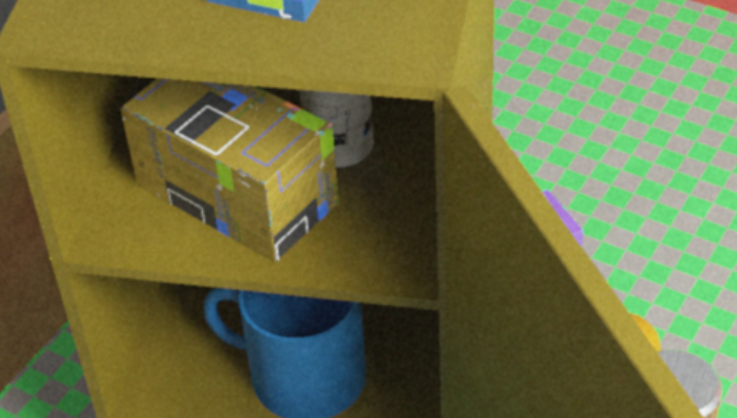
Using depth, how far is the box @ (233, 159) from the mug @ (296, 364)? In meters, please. 0.193 m.
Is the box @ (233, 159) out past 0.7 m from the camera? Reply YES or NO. YES.
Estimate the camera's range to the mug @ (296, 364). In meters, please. 1.106 m.
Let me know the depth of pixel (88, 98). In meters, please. 1.045 m.
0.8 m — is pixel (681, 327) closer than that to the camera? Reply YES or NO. NO.
